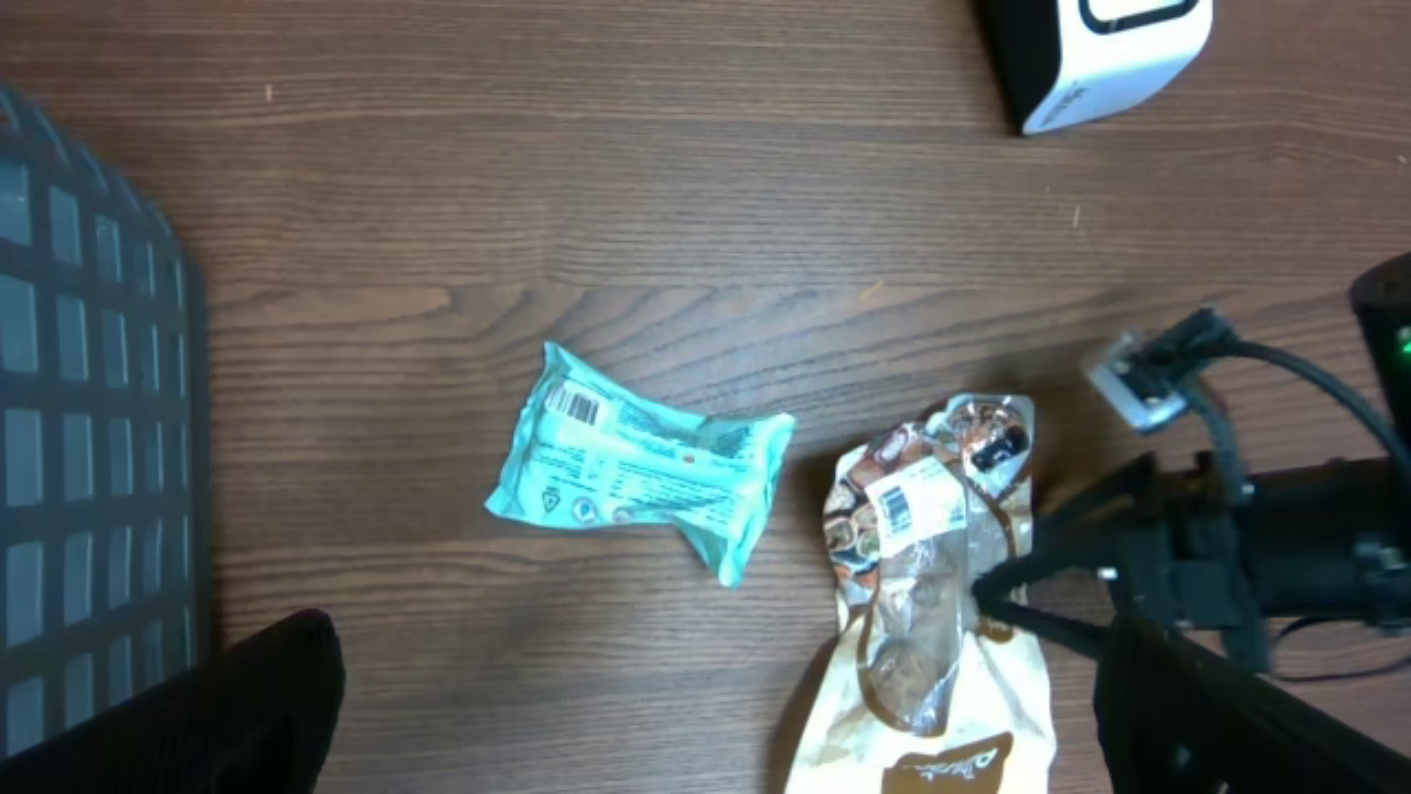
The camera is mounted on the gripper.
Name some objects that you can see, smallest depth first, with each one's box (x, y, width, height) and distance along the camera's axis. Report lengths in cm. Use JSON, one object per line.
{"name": "gray plastic basket", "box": [0, 86, 212, 673], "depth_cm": 24.4}
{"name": "teal plastic wrapper", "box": [485, 342, 311, 245], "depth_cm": 32.6}

